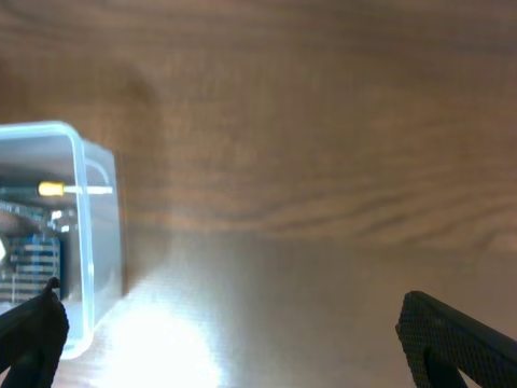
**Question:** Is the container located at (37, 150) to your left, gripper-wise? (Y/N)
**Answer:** Y

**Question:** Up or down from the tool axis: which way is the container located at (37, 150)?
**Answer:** down

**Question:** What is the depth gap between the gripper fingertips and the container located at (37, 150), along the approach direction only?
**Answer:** 28.8 cm

